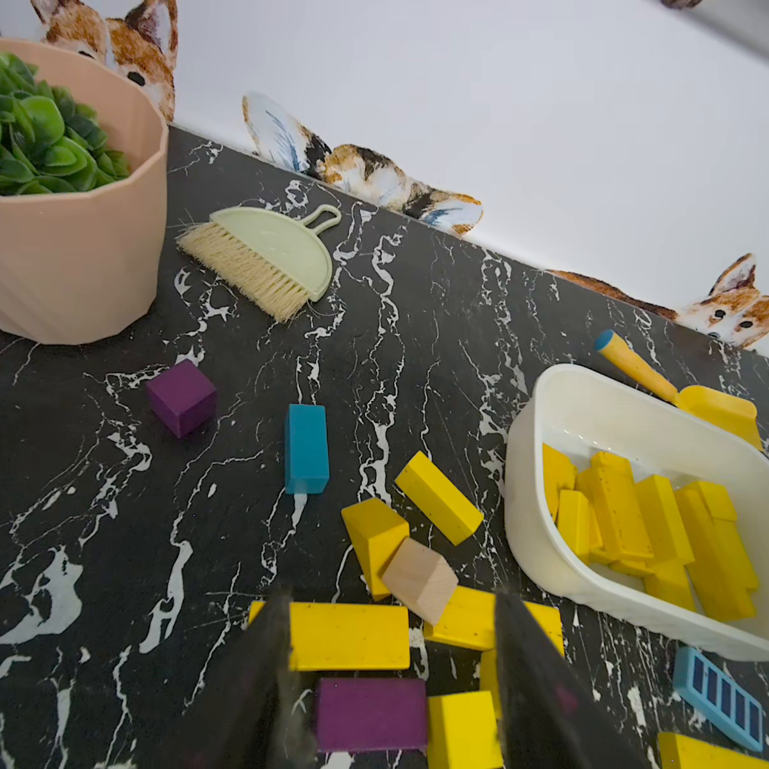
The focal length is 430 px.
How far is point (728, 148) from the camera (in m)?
0.453
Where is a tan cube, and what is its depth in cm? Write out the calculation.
Location: (419, 578)
Edges: (390, 561), (449, 598)
Span in the image = √((449 − 390)² + (598 − 561)²) = 70 px
Physical span ≈ 3.9 cm
Depth = focal length × physical span ÷ span in the image = 430 × 3.9 ÷ 70 = 24.0 cm
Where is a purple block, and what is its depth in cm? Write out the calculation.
Location: (372, 711)
Edges: (317, 715), (427, 715)
Span in the image = 427 − 317 = 110 px
Physical span ≈ 5.8 cm
Depth = focal length × physical span ÷ span in the image = 430 × 5.8 ÷ 110 = 22.7 cm
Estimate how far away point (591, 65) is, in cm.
41.5
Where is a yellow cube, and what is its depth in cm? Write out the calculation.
Location: (377, 530)
Edges: (356, 556), (407, 537)
Span in the image = √((407 − 356)² + (556 − 537)²) = 54 px
Physical span ≈ 3.4 cm
Depth = focal length × physical span ÷ span in the image = 430 × 3.4 ÷ 54 = 27.1 cm
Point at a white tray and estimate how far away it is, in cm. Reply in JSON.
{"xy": [582, 414], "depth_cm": 37.2}
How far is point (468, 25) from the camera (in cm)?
40.4
